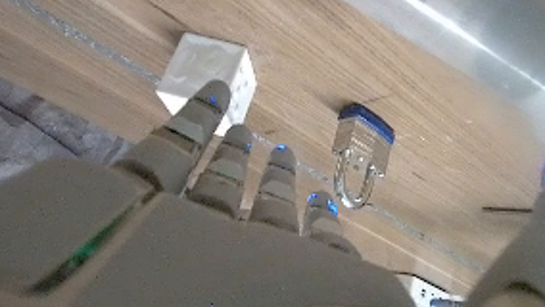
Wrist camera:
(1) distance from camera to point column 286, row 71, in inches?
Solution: 13.5
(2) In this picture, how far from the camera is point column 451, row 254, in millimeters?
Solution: 652
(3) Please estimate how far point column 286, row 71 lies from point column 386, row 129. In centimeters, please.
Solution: 9.8
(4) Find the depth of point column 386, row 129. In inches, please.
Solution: 14.2
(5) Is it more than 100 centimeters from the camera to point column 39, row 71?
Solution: no
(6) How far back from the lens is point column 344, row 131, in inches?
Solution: 13.9
